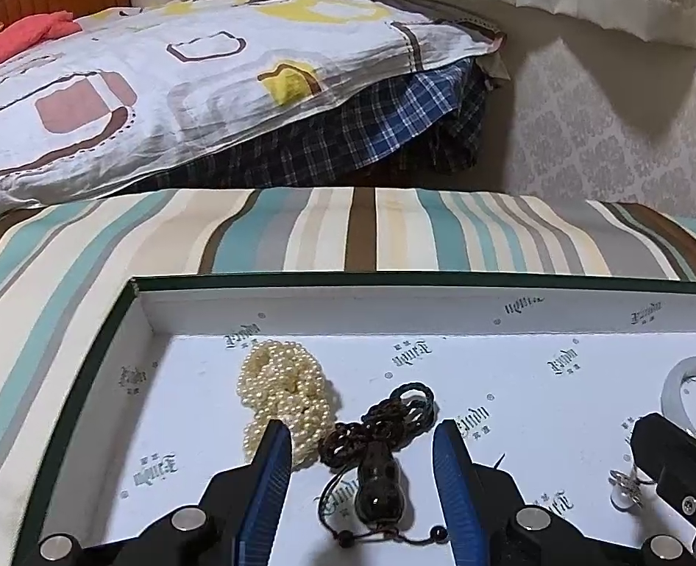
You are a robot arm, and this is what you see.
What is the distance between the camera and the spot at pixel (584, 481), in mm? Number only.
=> 144
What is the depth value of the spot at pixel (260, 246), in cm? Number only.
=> 25.3
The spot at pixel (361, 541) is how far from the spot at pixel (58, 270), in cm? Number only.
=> 24.5
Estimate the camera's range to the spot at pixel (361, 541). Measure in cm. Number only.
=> 13.3
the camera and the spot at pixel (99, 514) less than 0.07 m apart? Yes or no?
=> No
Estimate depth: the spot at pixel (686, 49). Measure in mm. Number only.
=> 506
